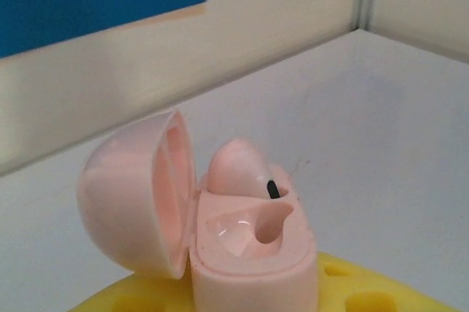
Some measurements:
1. Give me the width of the earbud, please.
0.012 m
2. Depth of the small pink plastic charging case from the viewer?
0.061 m
3. What's the distance to the hinged lid from the camera position?
0.062 m
